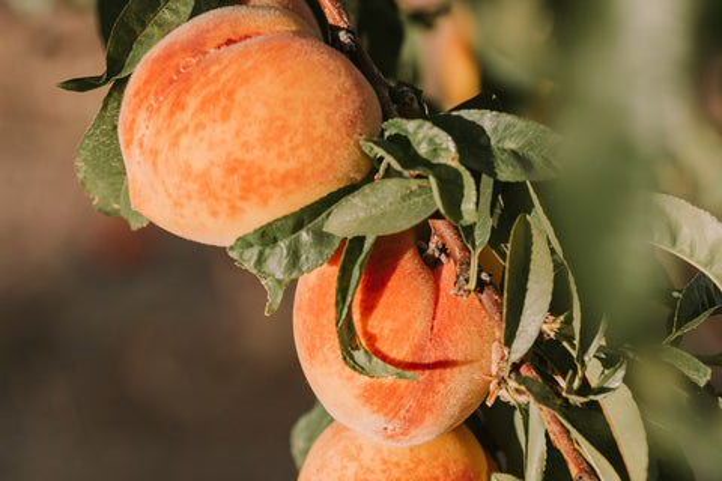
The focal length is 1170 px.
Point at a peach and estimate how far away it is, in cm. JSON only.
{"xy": [241, 122], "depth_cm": 31.5}
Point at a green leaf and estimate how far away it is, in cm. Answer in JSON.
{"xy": [566, 274], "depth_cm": 33.5}
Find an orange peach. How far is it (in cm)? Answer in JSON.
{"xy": [399, 340], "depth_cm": 34.6}
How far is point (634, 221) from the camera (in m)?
0.18
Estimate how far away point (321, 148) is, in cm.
31.8
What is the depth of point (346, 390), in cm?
35.1
